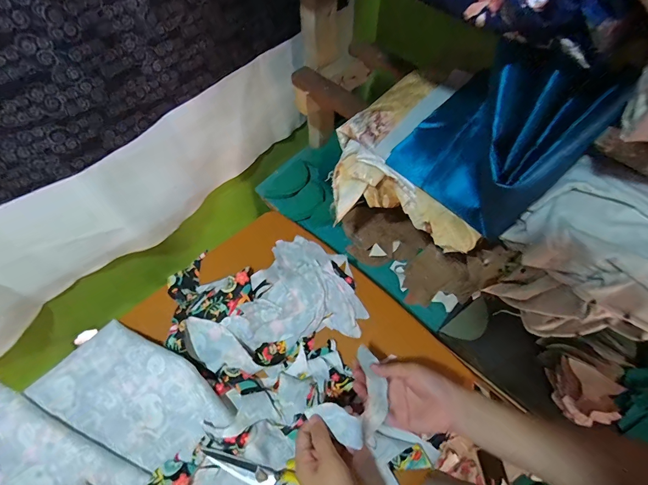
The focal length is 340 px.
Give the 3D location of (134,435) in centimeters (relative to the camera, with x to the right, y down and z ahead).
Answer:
(-26.1, 26.7, 47.0)

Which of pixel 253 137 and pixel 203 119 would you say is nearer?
pixel 203 119

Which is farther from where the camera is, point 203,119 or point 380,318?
point 203,119

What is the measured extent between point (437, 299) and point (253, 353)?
36.5cm

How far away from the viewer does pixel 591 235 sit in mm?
370

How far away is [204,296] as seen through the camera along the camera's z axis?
0.55 m

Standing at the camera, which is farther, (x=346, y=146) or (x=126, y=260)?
(x=126, y=260)

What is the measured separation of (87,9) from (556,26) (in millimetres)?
503

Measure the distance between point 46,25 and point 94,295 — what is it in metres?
0.59

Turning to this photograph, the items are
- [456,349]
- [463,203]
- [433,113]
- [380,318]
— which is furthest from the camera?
[456,349]

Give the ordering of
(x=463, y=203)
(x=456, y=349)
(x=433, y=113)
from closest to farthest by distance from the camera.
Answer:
(x=463, y=203) < (x=433, y=113) < (x=456, y=349)

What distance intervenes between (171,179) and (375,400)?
0.52 metres

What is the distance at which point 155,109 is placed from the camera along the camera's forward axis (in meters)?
0.55

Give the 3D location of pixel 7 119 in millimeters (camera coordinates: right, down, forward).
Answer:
(-387, -150, 417)

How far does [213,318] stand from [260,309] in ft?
0.24

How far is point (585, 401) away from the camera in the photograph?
548 millimetres

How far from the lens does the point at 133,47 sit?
1.549 feet

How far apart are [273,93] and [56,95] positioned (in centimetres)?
41.3

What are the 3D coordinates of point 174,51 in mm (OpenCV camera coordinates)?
(-229, -294, 523)

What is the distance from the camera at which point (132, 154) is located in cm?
55.6

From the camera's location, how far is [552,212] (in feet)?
1.30

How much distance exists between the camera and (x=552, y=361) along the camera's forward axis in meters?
0.60

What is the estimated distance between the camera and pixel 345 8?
0.75 meters
